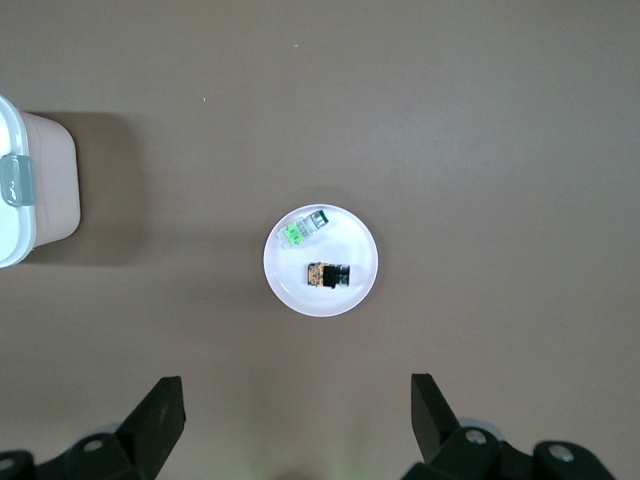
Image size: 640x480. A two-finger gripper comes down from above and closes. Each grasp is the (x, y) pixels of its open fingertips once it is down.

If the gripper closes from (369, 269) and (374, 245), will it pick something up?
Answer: No

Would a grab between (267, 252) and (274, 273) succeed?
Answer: No

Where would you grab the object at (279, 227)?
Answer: [[301, 250], [302, 199]]

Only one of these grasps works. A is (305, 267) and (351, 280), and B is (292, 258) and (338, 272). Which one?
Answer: A

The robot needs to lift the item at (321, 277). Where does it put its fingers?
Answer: [[303, 276], [356, 269]]

